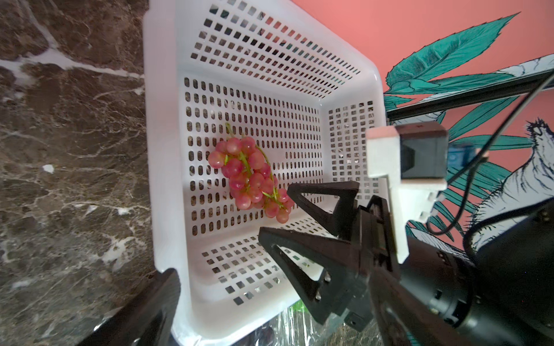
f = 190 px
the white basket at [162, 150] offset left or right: 2.6 inches left
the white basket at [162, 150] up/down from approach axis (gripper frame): 1.7 inches up
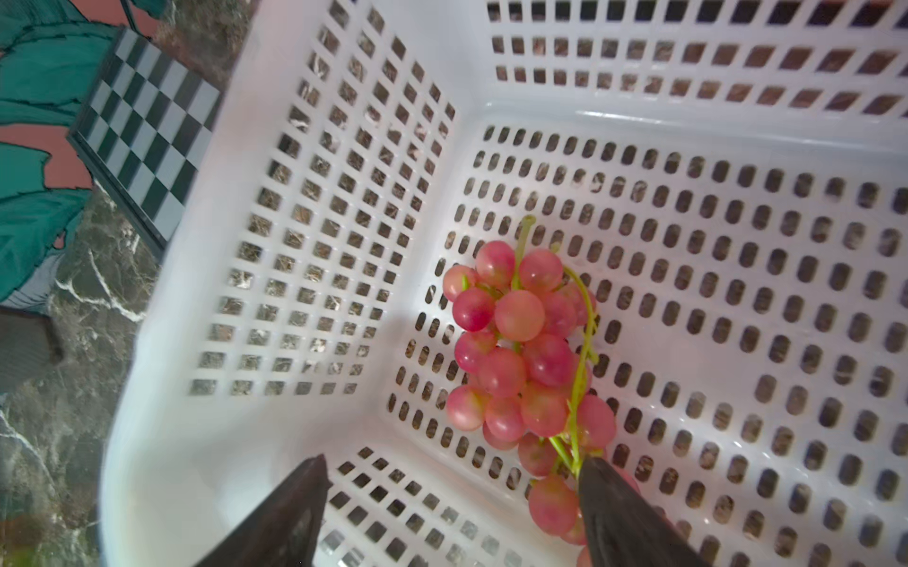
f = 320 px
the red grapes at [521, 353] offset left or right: 1.1 inches right
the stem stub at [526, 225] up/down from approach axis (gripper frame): 1.7 inches up
